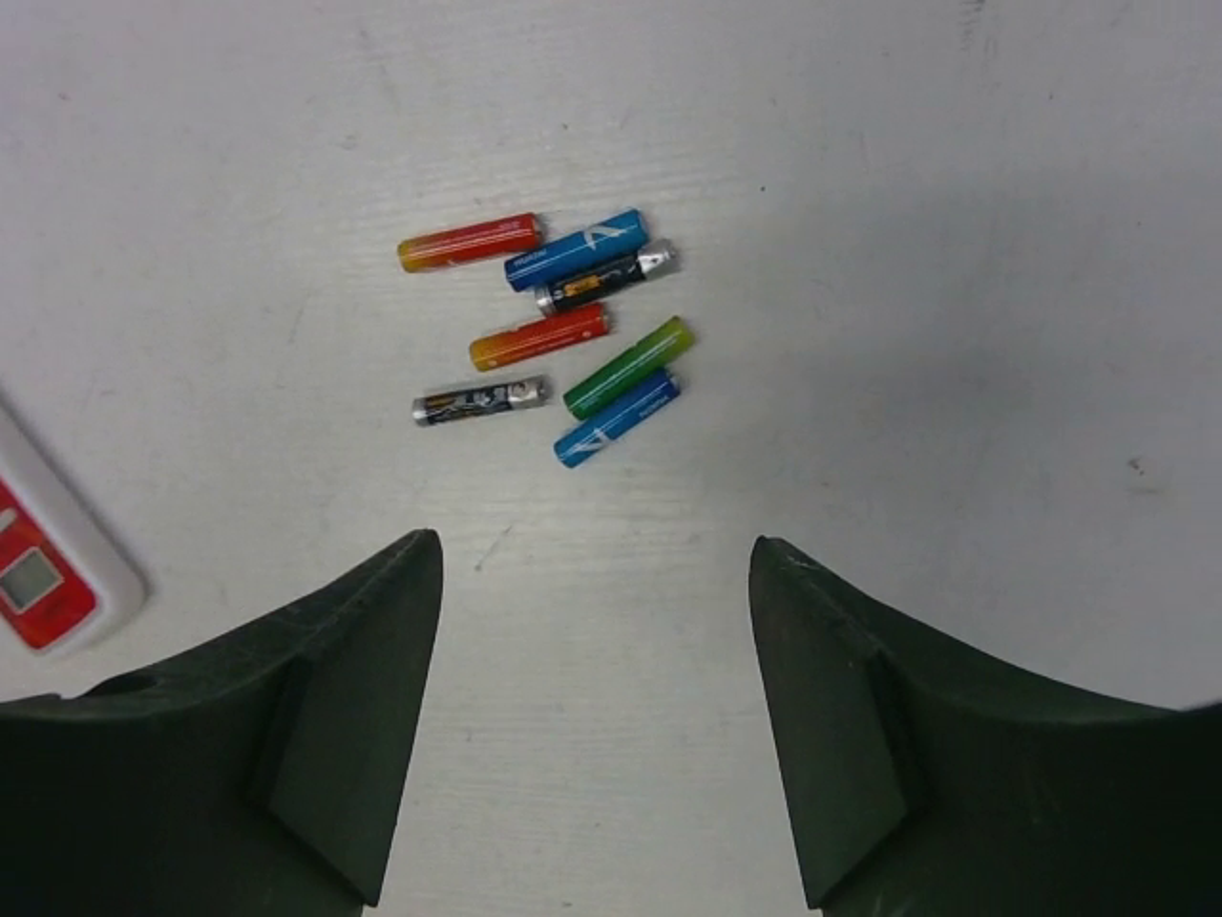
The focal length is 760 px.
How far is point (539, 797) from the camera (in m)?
0.28
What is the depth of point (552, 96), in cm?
21.6
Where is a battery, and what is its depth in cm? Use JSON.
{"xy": [655, 258], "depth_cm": 21.4}
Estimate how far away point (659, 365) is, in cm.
22.4
